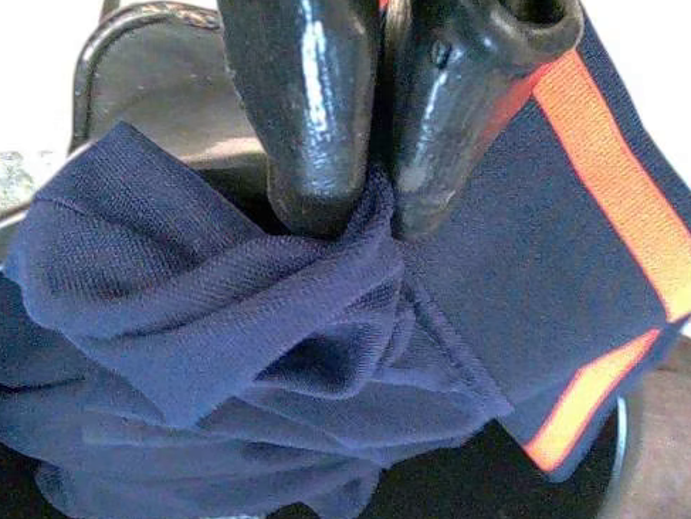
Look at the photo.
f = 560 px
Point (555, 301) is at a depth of 0.134 metres.
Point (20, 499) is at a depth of 0.252 metres.
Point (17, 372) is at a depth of 0.201 metres.
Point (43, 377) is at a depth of 0.202 metres.
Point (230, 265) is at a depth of 0.086 metres.
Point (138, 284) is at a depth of 0.094 metres.
